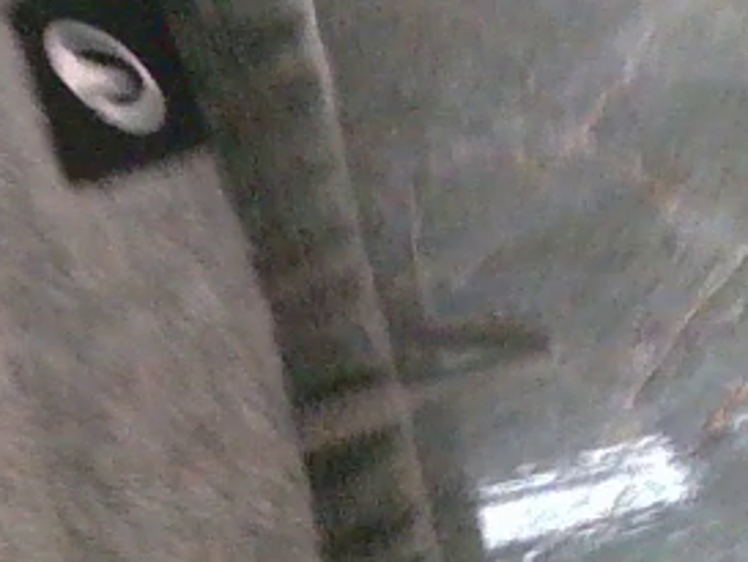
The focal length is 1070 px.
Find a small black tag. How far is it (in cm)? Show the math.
Pixel: (91, 31)
Edges: (38, 93), (173, 48)
Size in pixels = √((173 - 38)² + (93 - 48)²) = 142 px
Physical size ≈ 1.8 cm
Distance from the camera = focal length × physical size / size in pixels = 1070 × 1.8 / 142 = 13.6 cm
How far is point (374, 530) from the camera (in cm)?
15.3
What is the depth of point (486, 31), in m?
0.125
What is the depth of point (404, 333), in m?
0.141
